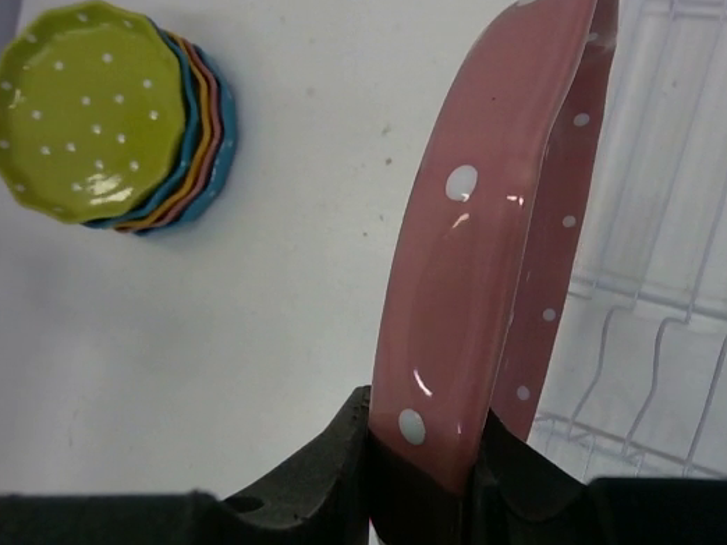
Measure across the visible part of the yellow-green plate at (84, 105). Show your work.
Physical size ≈ 19.1 cm
Edges: (48, 214), (123, 10)
Apparent size = √((123 - 48)² + (214 - 10)²) = 217 px
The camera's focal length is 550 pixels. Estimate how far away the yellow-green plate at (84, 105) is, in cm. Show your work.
Distance from the camera = focal length × physical size / apparent size = 550 × 19.1 / 217 = 48.4 cm
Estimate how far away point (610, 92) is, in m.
0.393
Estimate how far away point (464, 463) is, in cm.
9.5
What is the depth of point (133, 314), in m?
0.573
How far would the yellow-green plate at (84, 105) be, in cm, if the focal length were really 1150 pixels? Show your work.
Distance from the camera = focal length × physical size / apparent size = 1150 × 19.1 / 217 = 101.2 cm
